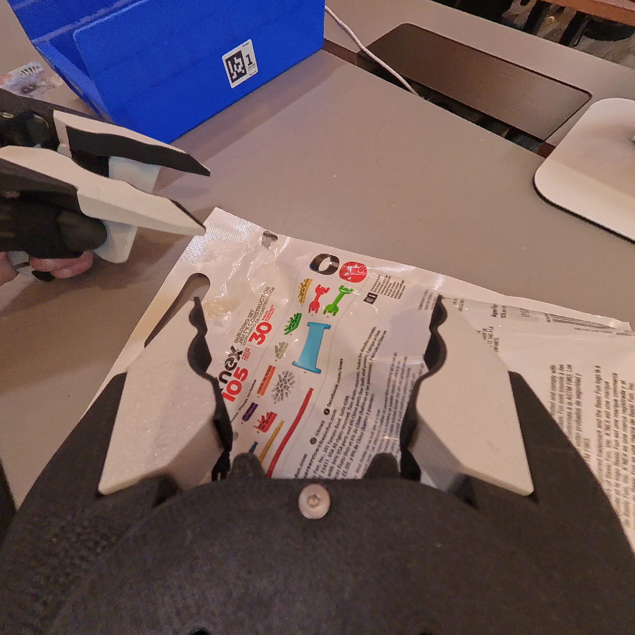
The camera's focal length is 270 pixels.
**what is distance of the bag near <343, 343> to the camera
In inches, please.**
~6.7 inches

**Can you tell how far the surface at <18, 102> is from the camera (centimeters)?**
~16.7 centimeters

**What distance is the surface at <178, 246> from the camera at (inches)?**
~9.8 inches

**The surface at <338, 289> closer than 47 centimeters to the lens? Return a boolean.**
true

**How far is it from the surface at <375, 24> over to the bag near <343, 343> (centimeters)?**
~46.8 centimeters

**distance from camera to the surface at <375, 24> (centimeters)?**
~36.7 centimeters

